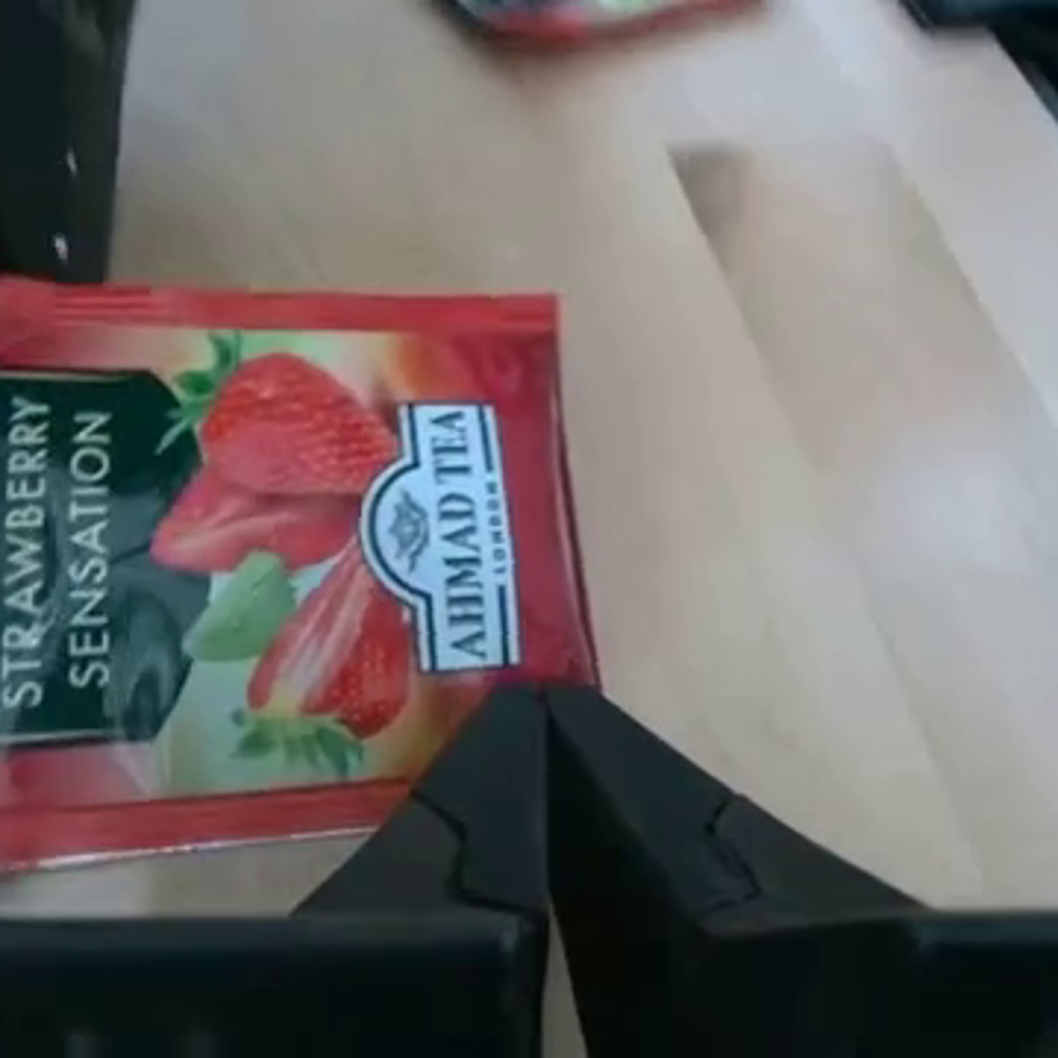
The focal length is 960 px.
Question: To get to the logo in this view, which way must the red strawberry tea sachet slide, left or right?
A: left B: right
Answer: B: right

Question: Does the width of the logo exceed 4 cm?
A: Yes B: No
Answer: B: No

